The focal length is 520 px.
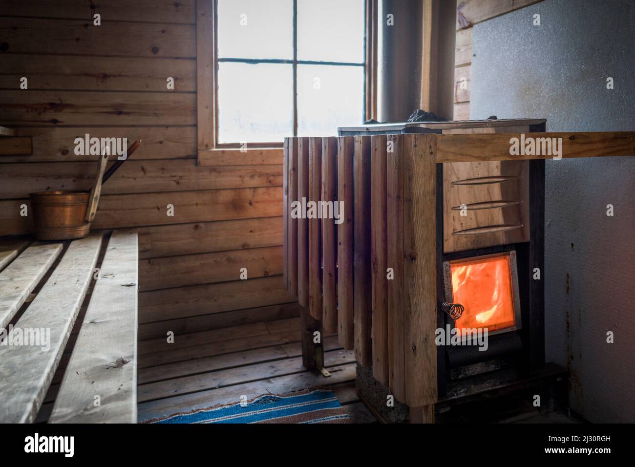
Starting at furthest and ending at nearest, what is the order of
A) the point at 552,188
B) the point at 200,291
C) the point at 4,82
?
1. the point at 200,291
2. the point at 4,82
3. the point at 552,188

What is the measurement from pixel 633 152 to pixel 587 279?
51 centimetres

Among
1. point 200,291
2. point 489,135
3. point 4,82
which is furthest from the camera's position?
point 200,291

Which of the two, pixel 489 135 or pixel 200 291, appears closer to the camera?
pixel 489 135

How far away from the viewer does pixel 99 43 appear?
2650 mm

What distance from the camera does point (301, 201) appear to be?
2266mm

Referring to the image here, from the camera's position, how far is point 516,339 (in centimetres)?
182

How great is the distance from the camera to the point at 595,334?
6.42 feet

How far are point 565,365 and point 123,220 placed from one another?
226cm

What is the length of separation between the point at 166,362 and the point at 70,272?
3.07ft

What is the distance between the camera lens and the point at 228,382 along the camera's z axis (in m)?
2.42

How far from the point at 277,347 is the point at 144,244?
35.4 inches

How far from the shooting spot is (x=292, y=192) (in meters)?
2.40

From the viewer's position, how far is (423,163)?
1.45 metres

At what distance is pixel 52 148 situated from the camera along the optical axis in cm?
263

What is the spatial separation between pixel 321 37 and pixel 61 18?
57.5 inches

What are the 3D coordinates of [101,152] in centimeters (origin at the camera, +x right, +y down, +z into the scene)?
(-112, -42, 269)

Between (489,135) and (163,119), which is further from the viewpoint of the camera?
(163,119)

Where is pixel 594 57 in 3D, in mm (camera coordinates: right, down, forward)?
(1018, -648, 1899)

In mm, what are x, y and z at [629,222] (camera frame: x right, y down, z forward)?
(1075, -40, 1780)

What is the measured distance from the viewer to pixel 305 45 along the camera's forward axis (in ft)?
10.4

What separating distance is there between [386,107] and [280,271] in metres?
1.31

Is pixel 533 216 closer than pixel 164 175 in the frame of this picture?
Yes
